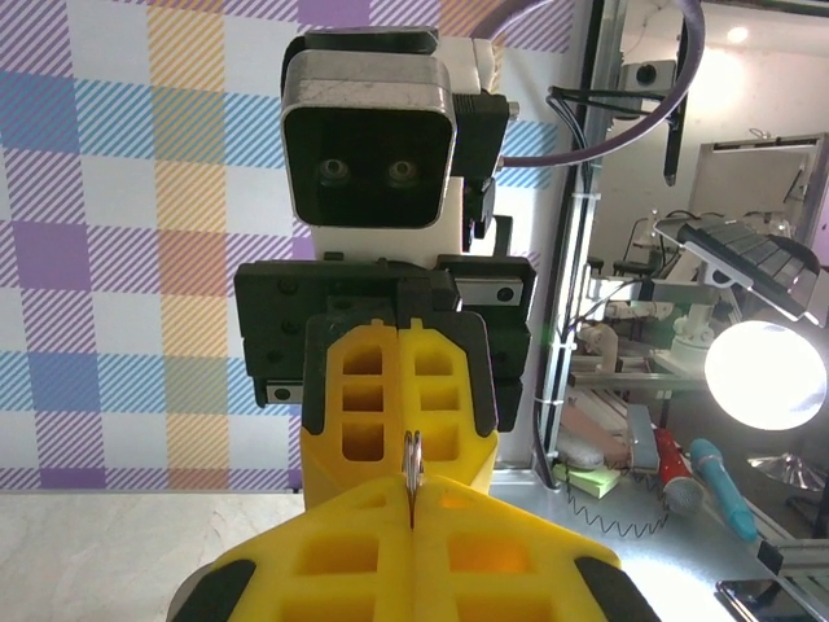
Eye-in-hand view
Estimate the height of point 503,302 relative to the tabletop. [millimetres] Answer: 381 mm
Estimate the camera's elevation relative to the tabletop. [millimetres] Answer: 422 mm
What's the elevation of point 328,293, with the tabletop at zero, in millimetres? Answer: 384 mm
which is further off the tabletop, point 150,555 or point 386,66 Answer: point 386,66
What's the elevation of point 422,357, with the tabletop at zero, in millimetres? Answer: 374 mm
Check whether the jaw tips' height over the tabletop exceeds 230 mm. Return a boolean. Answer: true
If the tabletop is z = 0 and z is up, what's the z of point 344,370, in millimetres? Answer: 371 mm
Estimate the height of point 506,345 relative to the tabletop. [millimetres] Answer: 365 mm
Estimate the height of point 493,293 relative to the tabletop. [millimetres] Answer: 384 mm
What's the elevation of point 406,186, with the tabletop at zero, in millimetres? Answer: 420 mm
